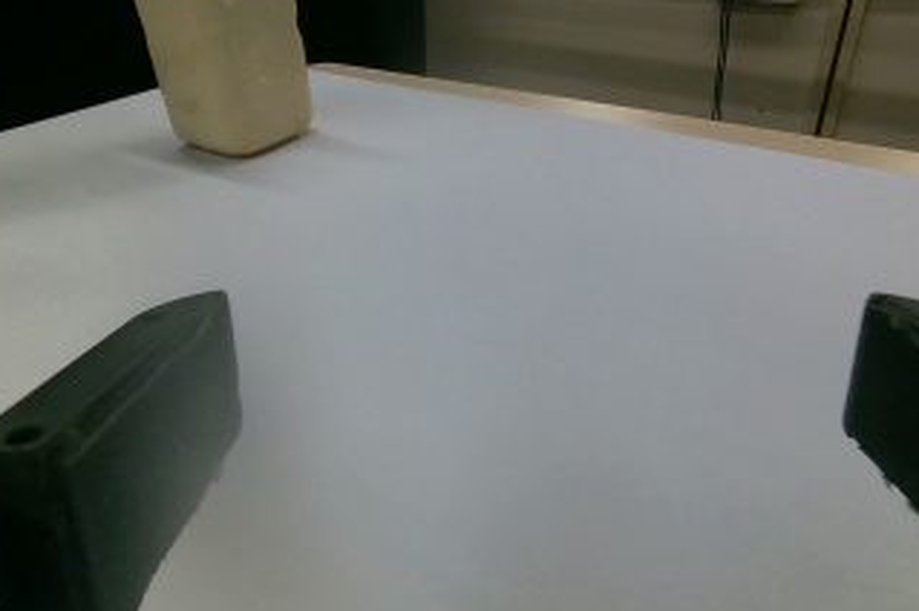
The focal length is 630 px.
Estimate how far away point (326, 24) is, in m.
1.156
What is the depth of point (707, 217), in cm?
33.1
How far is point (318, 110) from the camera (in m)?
0.517
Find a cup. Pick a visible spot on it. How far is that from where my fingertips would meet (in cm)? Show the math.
Where the fingertips would meet: at (532, 306), depth ≈ 11.2 cm
Cup: at (226, 61), depth ≈ 39.4 cm
Forward = object depth − fingertip depth = 39.4 − 11.2 = 28.2 cm
Right of the fingertips ≈ -17.1 cm
Down from the fingertips ≈ -13.8 cm
Straight-line distance = √(forward² + right² + down²) = √(28.2² + (-17.1)² + (-13.8)²) = 35.8 cm
